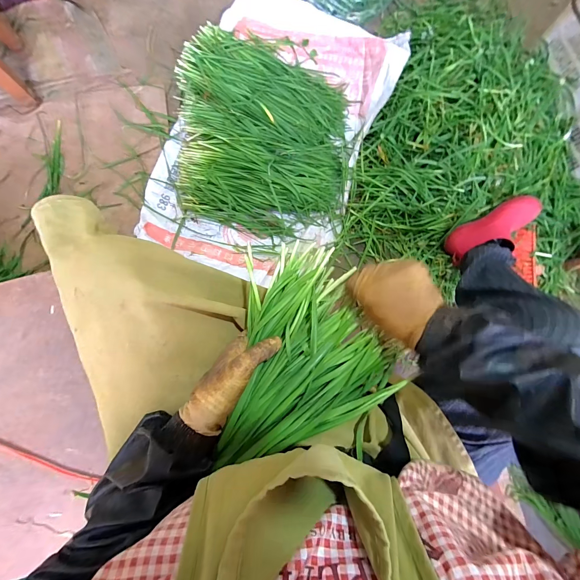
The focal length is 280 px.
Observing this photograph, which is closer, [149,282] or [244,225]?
[149,282]

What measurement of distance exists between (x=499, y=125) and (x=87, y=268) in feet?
2.984

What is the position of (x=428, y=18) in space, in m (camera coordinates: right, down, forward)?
(0.452, -0.884, 0.926)

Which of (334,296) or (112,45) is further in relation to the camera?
(112,45)

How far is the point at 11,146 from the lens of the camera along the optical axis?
785 millimetres

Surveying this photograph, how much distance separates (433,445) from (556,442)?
0.185m

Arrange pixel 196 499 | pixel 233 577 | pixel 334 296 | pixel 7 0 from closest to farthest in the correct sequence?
pixel 233 577
pixel 196 499
pixel 334 296
pixel 7 0

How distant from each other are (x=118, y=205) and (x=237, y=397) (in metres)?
0.735

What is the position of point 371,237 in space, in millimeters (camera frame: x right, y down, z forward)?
(229, -148, 799)

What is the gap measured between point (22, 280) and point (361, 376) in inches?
19.71

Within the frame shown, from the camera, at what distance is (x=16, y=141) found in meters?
0.787

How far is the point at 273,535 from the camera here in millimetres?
171

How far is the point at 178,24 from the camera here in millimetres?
884

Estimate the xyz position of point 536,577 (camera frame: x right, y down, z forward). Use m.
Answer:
(0.140, 0.164, 0.162)

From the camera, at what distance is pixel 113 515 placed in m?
0.264

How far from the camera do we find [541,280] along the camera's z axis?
79.8 centimetres

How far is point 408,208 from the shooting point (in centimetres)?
79.2

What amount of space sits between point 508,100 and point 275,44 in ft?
2.251

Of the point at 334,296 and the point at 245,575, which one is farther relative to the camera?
the point at 334,296

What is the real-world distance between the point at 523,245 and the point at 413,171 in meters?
0.376

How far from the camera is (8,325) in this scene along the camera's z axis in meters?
0.403

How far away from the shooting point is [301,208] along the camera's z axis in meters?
0.791

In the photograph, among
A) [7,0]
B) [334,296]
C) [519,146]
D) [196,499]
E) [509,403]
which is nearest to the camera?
[196,499]
